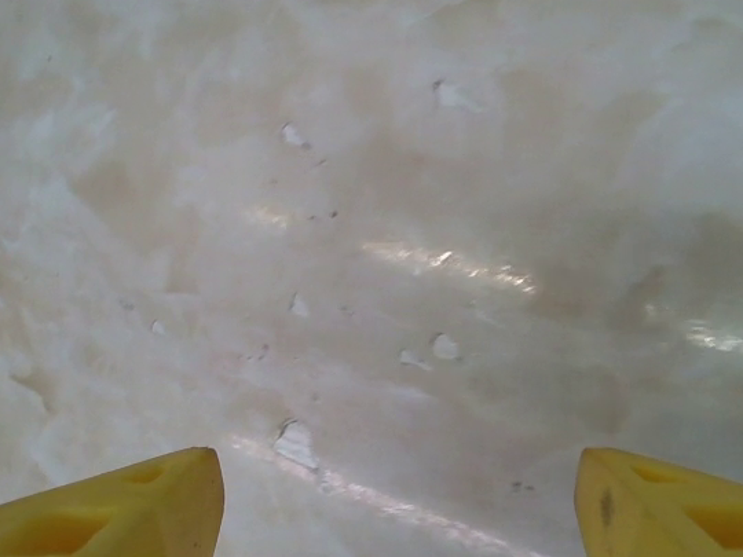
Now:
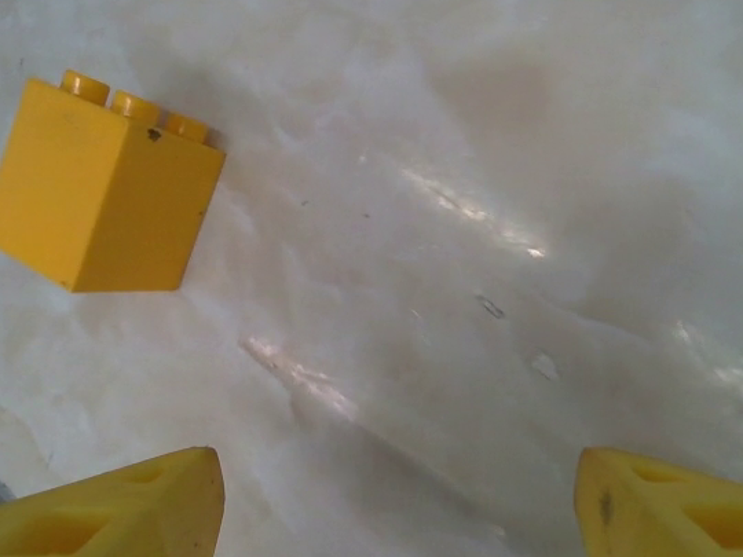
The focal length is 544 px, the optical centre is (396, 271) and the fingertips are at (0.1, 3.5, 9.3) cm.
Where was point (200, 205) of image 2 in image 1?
out of view
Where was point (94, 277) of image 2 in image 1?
out of view
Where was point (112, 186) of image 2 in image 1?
out of view
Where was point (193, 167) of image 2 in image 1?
out of view
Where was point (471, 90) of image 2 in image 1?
[91, 186]
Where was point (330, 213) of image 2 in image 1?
[40, 280]
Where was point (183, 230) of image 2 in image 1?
out of view
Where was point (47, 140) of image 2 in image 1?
out of view
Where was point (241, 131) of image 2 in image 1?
out of view
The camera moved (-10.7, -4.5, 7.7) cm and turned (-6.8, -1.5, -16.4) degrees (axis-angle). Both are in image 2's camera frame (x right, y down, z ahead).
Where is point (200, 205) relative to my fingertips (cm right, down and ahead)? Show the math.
Same point in image 1: out of view, so can't triangulate
Depth ≈ 13.6 cm
Right of the camera = (x − centre x) × depth ÷ focal length = (200 − 396) × 13.6 ÷ 544 = -4.9 cm
Down from the camera = (y − centre y) × depth ÷ focal length = (205 − 271) × 13.6 ÷ 544 = -1.7 cm
From the fingertips = (right, down, depth) − fingertips = (-4.9, -1.7, 13.6) − (0.1, 3.5, 9.3) = (-5.0, -5.2, 4.3) cm
Would the fingertips close on that exact spot? no
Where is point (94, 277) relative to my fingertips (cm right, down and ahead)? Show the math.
Same point in image 1: out of view, so can't triangulate
Depth ≈ 11.6 cm
Right of the camera = (x − centre x) × depth ÷ focal length = (94 − 396) × 11.6 ÷ 544 = -6.4 cm
Down from the camera = (y − centre y) × depth ÷ focal length = (277 − 271) × 11.6 ÷ 544 = 0.1 cm
From the fingertips = (right, down, depth) − fingertips = (-6.4, 0.1, 11.6) − (0.1, 3.5, 9.3) = (-6.5, -3.4, 2.3) cm
Would the fingertips close on that exact spot? no
